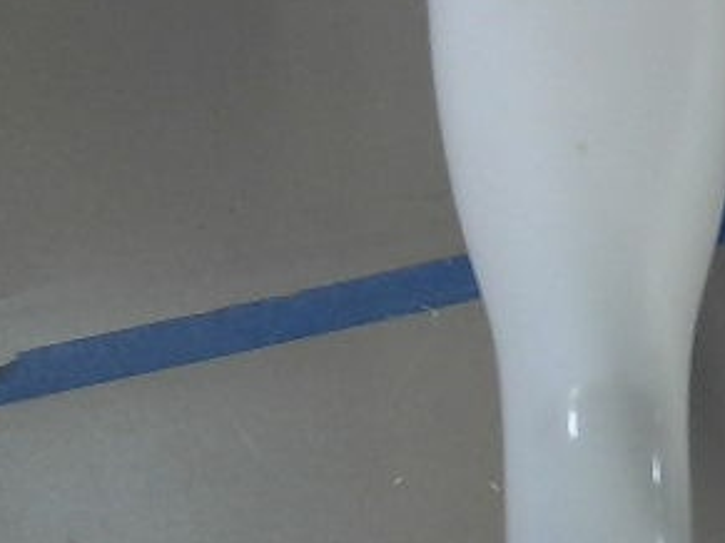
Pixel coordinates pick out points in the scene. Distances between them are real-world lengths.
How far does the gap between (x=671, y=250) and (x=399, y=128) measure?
11.0 centimetres

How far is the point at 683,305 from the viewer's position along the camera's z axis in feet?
0.47

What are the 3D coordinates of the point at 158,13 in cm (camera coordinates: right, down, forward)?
(-3.9, -5.0, 24.0)

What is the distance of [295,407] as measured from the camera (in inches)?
9.87

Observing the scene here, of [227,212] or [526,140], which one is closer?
[526,140]

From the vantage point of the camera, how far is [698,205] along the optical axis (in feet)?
0.47

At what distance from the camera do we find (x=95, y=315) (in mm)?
248

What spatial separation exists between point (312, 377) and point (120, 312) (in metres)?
0.04

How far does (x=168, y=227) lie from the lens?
246 millimetres

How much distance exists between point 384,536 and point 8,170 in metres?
0.11

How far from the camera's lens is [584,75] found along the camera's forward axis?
0.464 feet

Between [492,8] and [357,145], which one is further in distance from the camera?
[357,145]

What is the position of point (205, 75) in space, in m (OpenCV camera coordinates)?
(-0.031, -0.039, 0.242)

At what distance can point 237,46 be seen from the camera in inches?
9.49

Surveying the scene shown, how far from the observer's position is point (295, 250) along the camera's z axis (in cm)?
24.6

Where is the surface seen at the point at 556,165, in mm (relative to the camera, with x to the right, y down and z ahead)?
(24, -13, 142)

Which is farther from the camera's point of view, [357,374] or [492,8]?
[357,374]

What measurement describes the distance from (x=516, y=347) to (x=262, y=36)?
0.385ft

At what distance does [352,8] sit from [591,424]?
127 millimetres

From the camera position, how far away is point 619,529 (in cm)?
13.7

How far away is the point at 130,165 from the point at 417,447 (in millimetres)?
83
